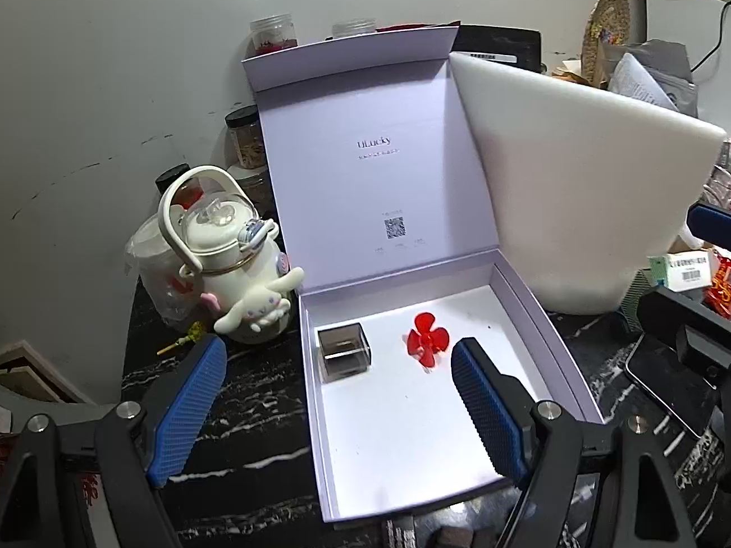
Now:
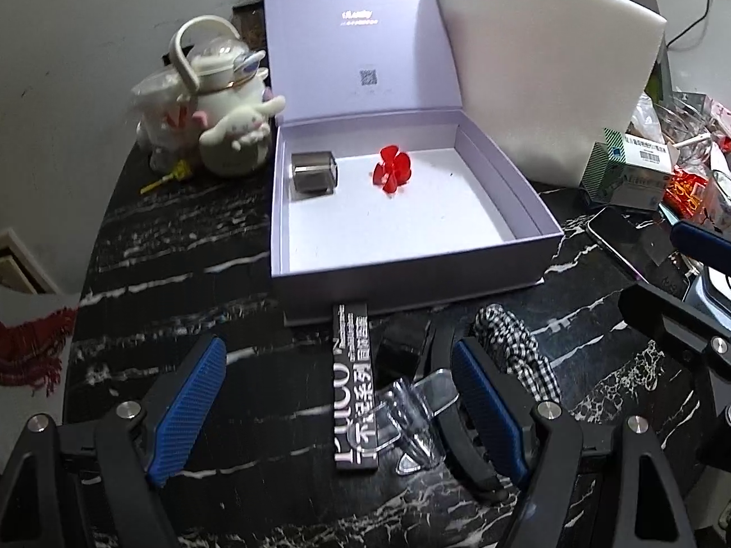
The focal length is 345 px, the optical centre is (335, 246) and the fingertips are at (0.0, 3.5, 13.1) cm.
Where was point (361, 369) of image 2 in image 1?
out of view
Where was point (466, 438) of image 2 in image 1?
out of view
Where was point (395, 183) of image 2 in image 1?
[432, 354]
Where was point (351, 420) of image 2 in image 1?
out of view
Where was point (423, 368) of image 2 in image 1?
out of view
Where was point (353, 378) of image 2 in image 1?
out of view
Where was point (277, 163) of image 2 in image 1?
[303, 340]
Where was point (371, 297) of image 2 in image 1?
[416, 510]
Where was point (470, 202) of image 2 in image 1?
[510, 364]
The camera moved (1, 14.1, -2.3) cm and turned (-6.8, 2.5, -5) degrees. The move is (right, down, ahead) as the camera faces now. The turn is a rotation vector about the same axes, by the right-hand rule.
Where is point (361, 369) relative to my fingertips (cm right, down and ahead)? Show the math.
Same point in image 1: out of view, so can't triangulate
Depth ≈ 20.9 cm
Right of the camera ≈ 1.7 cm
Down from the camera ≈ 7.8 cm
From the fingertips = (right, down, depth) - fingertips = (1.7, 7.8, 20.9) - (0.0, 3.5, 13.1) = (1.7, 4.3, 7.8) cm
Would closing now pinch that exact spot? no
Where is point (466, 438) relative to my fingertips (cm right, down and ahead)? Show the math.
Same point in image 1: out of view, so can't triangulate
Depth ≈ 17.3 cm
Right of the camera ≈ 7.9 cm
Down from the camera ≈ 11.5 cm
From the fingertips = (right, down, depth) - fingertips = (7.9, 11.5, 17.3) - (0.0, 3.5, 13.1) = (7.9, 8.0, 4.2) cm
Would closing now pinch that exact spot? no
